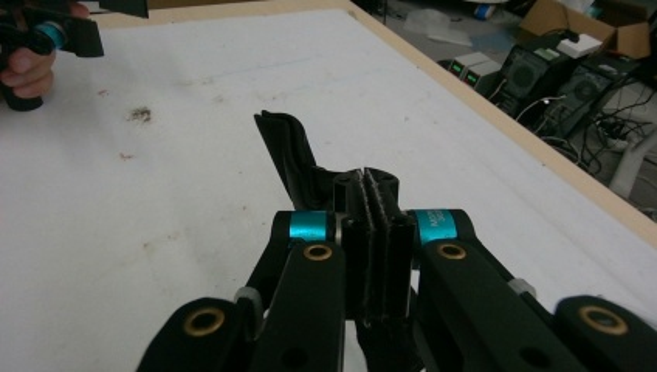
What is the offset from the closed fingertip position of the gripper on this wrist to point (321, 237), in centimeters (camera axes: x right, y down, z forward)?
(-1.0, 0.7, -2.8)

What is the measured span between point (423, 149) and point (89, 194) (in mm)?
292

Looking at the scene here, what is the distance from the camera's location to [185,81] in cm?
36.1

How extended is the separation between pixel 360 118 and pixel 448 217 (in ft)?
0.94

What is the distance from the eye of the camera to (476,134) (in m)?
0.37

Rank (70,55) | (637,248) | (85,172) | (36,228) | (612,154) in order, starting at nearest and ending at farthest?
(36,228)
(85,172)
(637,248)
(70,55)
(612,154)

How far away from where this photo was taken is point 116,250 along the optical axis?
0.729 ft

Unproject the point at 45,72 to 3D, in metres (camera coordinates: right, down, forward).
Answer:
(-0.244, -0.098, 0.289)

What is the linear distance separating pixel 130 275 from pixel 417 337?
0.20 metres

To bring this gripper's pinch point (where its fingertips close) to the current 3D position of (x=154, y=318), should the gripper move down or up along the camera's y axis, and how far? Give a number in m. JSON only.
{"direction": "down", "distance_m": 0.072}

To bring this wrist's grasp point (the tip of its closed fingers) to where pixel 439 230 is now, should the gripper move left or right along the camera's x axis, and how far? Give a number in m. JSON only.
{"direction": "right", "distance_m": 0.019}

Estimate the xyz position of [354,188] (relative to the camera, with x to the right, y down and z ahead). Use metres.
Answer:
(0.008, 0.001, 0.099)

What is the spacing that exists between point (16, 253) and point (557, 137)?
1836mm

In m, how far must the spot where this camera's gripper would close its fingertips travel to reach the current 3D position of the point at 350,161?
0.20

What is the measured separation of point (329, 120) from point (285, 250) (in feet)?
0.92

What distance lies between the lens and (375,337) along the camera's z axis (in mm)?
87

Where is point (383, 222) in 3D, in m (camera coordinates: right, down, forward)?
(0.013, 0.009, 0.081)

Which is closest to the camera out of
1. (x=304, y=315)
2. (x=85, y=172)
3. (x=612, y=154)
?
(x=304, y=315)

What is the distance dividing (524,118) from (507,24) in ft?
4.95

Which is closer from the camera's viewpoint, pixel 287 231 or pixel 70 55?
pixel 287 231

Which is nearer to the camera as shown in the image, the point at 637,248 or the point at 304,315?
the point at 304,315

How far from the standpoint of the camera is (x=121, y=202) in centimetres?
24.8

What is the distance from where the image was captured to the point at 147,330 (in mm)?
192

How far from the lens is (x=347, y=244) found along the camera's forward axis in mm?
82

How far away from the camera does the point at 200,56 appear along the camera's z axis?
1.311ft

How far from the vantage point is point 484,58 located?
5.550 ft

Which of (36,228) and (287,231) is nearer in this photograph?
(287,231)
